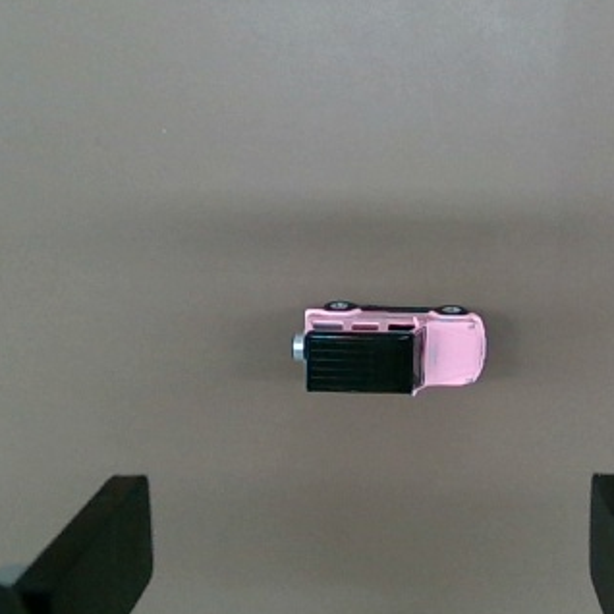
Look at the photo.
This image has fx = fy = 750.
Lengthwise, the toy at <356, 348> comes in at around 12.7 cm.
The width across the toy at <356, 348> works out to 5.8 cm.
